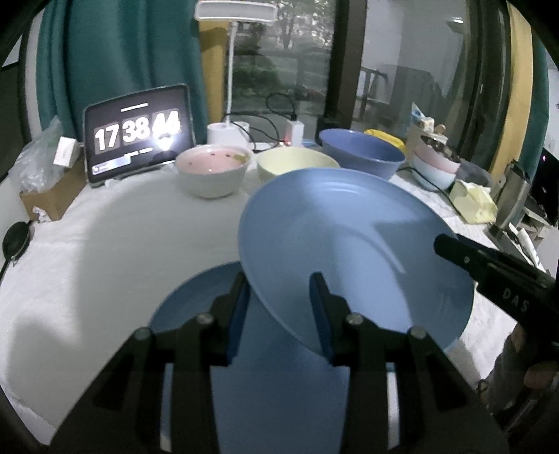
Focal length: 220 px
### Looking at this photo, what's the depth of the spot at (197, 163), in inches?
roughly 13.4in

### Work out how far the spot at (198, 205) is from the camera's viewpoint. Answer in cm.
roughly 30.4cm

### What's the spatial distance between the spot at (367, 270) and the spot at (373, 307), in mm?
roughly 36mm

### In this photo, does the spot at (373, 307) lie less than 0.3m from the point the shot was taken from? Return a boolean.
true

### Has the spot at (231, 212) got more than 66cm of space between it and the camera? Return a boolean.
false

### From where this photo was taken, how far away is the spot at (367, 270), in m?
roughly 0.162m

